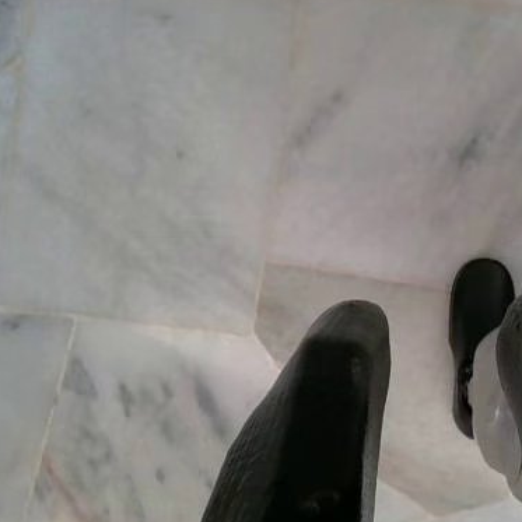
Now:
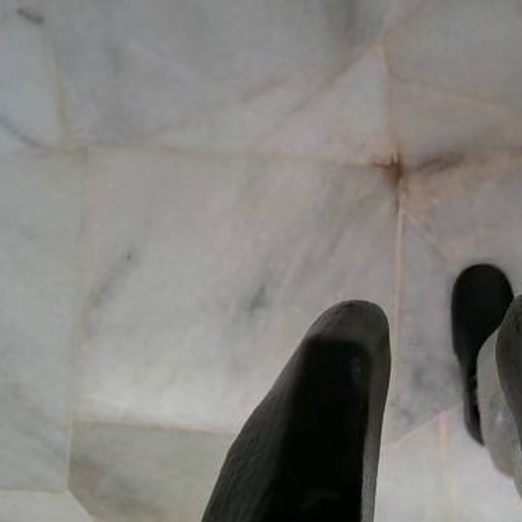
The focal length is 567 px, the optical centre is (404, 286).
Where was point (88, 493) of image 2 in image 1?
[274, 337]
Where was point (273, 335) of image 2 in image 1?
[482, 187]
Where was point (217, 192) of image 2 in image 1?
[436, 36]
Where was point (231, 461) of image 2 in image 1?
on the gripper
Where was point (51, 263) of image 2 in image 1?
[254, 100]
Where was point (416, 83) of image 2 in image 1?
out of view
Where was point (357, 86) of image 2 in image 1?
out of view
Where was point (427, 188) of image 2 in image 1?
out of view
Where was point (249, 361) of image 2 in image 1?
[455, 213]
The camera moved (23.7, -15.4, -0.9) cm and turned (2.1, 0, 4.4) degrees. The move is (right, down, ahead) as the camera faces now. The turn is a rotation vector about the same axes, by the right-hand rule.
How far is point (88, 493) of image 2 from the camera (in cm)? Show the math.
In image 1: (274, 337)
Lens distortion: small
With the camera's turn undone = (274, 337) rotated by (-2.1, 0, -4.4) degrees = (279, 368)
Shift in x = 279 - 88 = 191 px
Pixels from centre = 279 - 404 = -125 px
Depth = (focal length · move right - pixels from centre · move ahead) / shift = (567 · 23.7 - (-125) · (-0.9)) / 191 = (13437.9 - 112.5) / 191 = 13325.4 / 191 = 69.8 cm
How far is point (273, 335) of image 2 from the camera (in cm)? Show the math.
In image 1: (482, 187)
Lens distortion: small
With the camera's turn undone = (482, 187) rotated by (-2.1, 0, -4.4) degrees = (475, 203)
Shift in x = 475 - 273 = 202 px
Pixels from centre = 475 - 404 = 71 px
Depth = (focal length · move right - pixels from centre · move ahead) / shift = (567 · 23.7 - 71 · (-0.9)) / 202 = (13437.9 - (-63.9)) / 202 = 13501.8 / 202 = 66.8 cm
